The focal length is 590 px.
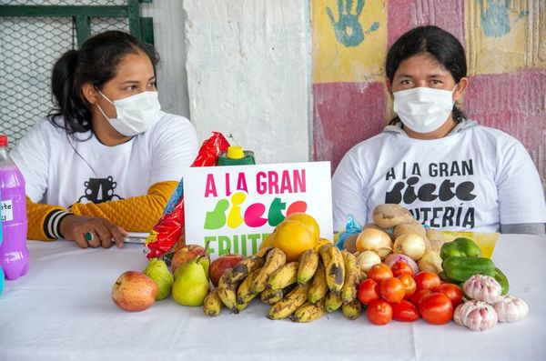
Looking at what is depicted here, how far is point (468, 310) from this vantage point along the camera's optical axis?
1.16 m

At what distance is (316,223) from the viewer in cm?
148

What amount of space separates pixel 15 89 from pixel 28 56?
0.21 metres

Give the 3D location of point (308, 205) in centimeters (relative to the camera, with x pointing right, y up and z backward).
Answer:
(9, -7, -159)

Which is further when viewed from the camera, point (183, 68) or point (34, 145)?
point (183, 68)

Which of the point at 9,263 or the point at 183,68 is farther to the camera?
the point at 183,68

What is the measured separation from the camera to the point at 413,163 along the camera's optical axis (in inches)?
98.3

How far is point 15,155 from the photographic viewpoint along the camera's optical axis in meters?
2.50

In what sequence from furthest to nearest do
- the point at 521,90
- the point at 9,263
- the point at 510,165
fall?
the point at 521,90 > the point at 510,165 > the point at 9,263

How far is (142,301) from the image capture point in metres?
1.28

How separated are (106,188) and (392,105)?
4.74 feet

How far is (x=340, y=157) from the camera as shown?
3.07 meters

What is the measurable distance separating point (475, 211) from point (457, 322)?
1284 millimetres

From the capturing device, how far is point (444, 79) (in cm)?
248

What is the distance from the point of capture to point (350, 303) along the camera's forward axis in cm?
123

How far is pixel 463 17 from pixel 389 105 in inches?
21.1

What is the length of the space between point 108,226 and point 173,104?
1446 mm

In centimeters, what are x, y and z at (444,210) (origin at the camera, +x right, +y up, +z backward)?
(69, -12, -239)

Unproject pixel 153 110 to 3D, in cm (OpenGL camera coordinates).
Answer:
(-51, 30, -252)

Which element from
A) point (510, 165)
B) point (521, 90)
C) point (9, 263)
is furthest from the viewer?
point (521, 90)

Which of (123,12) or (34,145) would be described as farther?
(123,12)

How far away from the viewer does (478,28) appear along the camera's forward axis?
281cm

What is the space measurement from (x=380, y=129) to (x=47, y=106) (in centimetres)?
200
